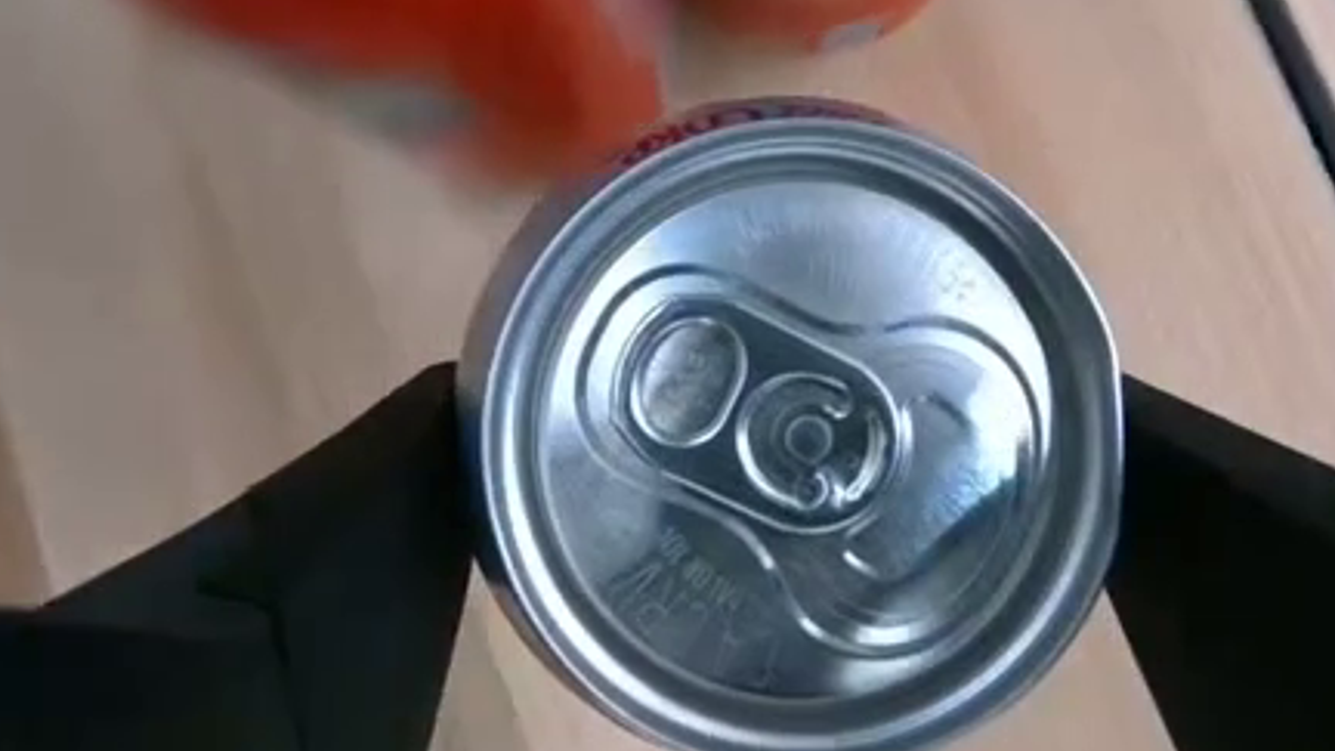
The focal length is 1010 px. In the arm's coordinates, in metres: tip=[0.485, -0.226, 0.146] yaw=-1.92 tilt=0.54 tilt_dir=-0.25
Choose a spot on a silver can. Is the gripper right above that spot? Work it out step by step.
Silver can: at (795, 406)
Spot straight below the gripper: (801, 405)
Error right in the picture ≈ -0.001 m
Error up in the picture ≈ 0.000 m
Picture right, in the arm's axes = (cos(yaw), sin(yaw)) = (cos(-1.92), sin(-1.92)) = (-0.342, -0.940)
Picture up, in the arm's axes = (-sin(yaw), cos(yaw)) = (0.940, -0.342)
Move = error right · picture right + error up · picture up = -0.001 · (-0.342, -0.940) + 0.000 · (0.940, -0.342) = (0.000, 0.001) m
Target = tip + move = (0.485, -0.226) + (0.000, 0.001) = (0.485, -0.225) m
Distance to move = √(0.000² + 0.001²) = 0.001 m
Lined up (within 0.02 m)? 0.001 < 0.02, so yes
